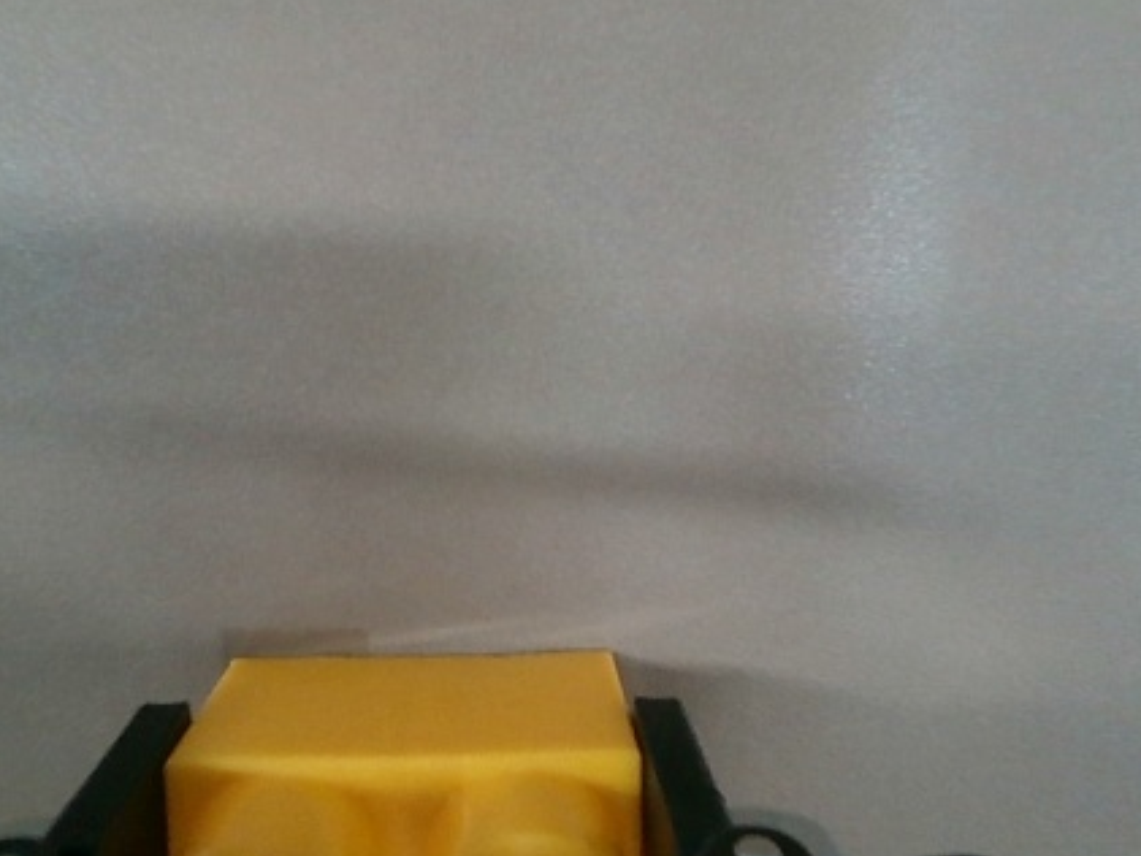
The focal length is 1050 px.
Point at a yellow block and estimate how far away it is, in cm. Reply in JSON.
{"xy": [391, 816], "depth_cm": 13.5}
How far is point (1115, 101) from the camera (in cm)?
16.7
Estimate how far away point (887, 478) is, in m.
0.17
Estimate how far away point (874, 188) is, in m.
0.17
